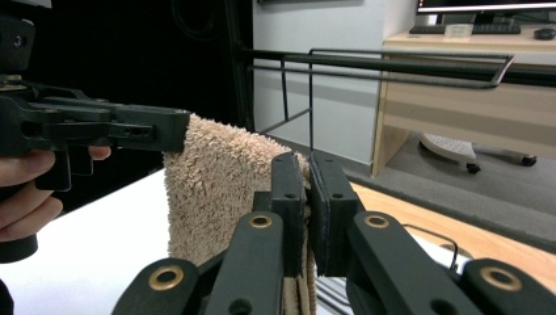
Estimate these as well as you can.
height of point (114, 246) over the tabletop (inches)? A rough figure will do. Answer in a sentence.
Relative to the tabletop, the height of point (114, 246) is 0 inches.
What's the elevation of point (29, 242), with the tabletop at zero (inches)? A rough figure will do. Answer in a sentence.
Measured up from the tabletop, point (29, 242) is at 7 inches.
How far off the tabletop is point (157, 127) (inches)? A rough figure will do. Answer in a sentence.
Measured up from the tabletop, point (157, 127) is at 10 inches.
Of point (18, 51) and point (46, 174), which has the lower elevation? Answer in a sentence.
The one that's lower is point (46, 174).
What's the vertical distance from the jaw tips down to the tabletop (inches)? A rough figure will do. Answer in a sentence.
To bring its tips level with the tabletop, the hand must descend 10 inches.
